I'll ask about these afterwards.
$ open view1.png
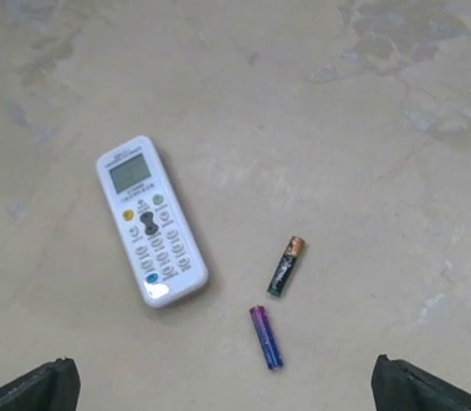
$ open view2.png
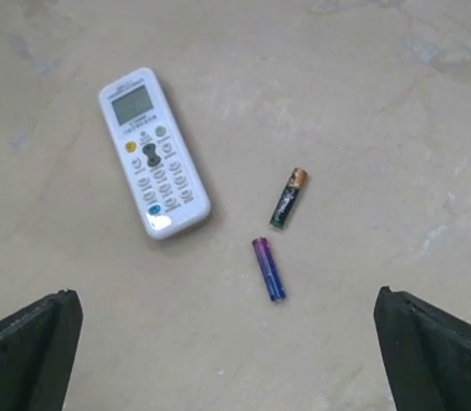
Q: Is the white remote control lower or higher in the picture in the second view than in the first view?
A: higher
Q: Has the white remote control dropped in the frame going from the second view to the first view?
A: yes
